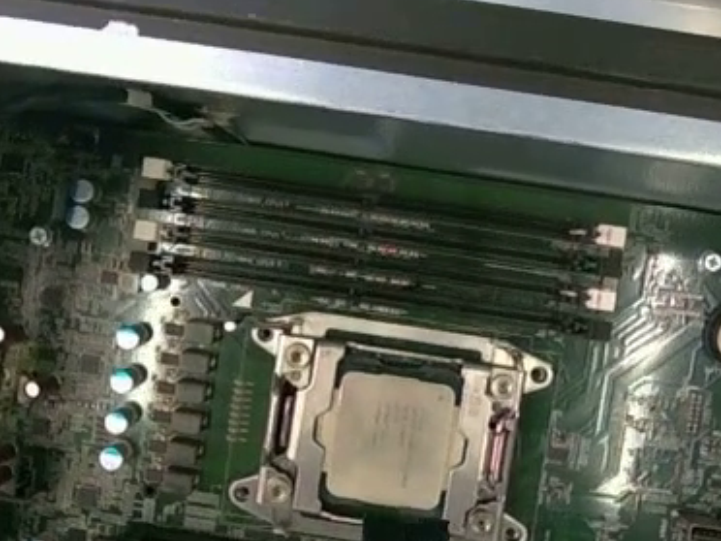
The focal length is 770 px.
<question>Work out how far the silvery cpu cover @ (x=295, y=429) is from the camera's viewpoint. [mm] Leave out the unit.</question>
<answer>259</answer>
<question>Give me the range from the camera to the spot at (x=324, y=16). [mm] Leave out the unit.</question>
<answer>111</answer>
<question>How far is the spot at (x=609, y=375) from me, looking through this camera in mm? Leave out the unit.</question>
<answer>264</answer>
